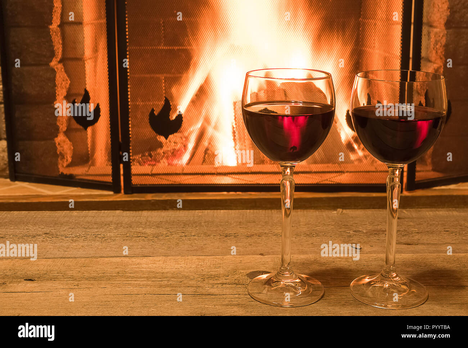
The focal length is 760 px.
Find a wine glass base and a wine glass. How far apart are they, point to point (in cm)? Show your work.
Wine glass base: at (285, 290), depth: about 63.4 cm
Wine glass: at (395, 145), depth: about 60.8 cm
Difference across the image: about 14.8 cm
Depth difference = 63.4 - 60.8 = 2.6 cm
Distance = sqrt(difference across the image^2 + depth difference^2) = sqrt(14.8^2 + 2.6^2) = 15.0 cm
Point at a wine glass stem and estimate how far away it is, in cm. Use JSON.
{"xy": [286, 222], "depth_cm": 64.1}
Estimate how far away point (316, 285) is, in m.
0.640
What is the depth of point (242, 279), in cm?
65.4
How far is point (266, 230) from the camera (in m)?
0.811
